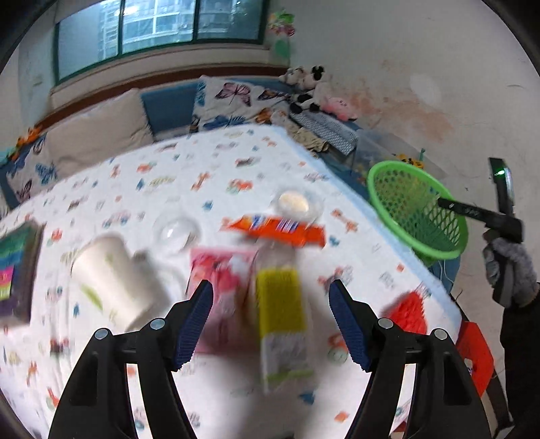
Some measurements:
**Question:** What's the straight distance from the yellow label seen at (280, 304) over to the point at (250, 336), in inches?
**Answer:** roughly 1.8 inches

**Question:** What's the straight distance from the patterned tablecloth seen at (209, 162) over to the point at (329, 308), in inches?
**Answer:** roughly 13.5 inches

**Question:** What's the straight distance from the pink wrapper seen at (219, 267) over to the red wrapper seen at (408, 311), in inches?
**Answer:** roughly 8.3 inches

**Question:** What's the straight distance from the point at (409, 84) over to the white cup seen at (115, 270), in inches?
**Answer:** roughly 50.0 inches

